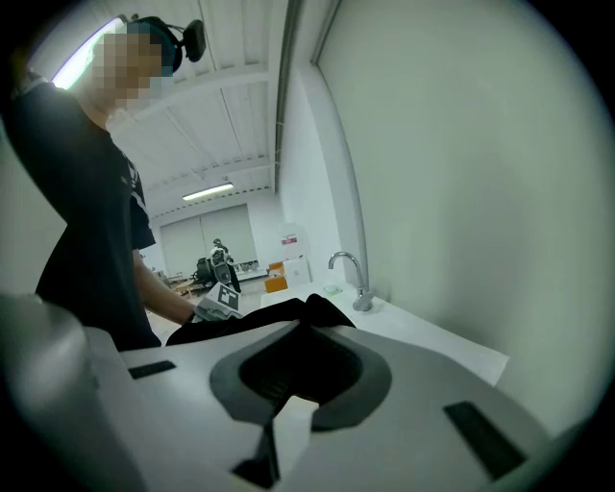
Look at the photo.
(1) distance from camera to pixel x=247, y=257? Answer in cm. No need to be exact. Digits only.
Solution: 395
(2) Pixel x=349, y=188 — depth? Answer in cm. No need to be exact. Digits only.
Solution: 78
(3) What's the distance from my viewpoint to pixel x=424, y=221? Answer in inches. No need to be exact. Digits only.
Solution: 17
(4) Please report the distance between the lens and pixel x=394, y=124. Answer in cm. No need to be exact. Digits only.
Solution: 41
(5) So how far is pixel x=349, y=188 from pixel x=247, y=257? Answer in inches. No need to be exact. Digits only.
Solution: 149
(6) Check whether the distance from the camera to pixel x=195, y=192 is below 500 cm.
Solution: Yes.
